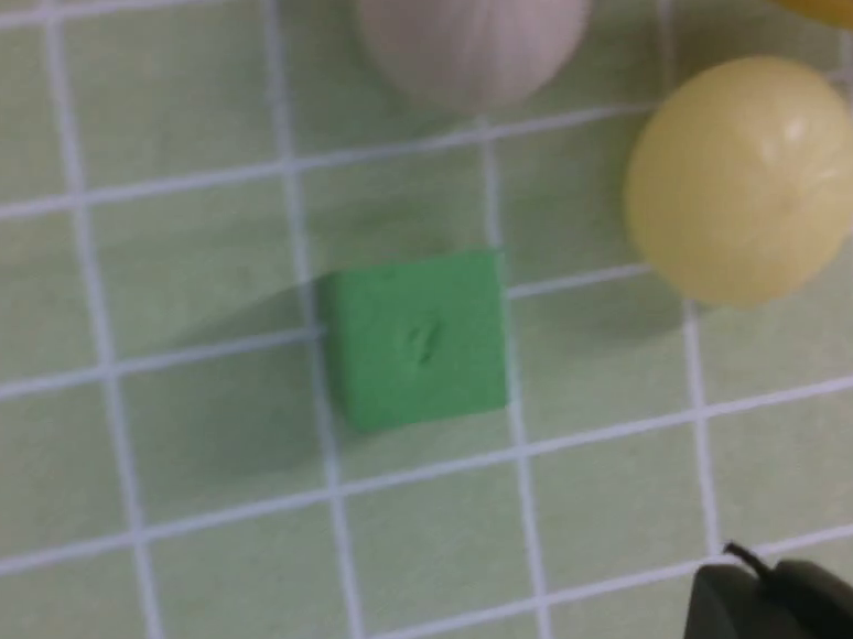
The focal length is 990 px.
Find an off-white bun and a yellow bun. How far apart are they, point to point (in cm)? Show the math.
Off-white bun: at (474, 38), depth: about 21.2 cm
Yellow bun: at (743, 181), depth: about 21.9 cm
Gap in the image plane: about 6.6 cm
Depth gap = 21.9 - 21.2 = 0.7 cm
Distance = sqrt(gap in the image plane^2 + depth gap^2) = sqrt(6.6^2 + 0.7^2) = 6.6 cm
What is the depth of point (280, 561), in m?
0.246
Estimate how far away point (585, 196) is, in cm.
24.8
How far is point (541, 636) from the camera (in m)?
0.256
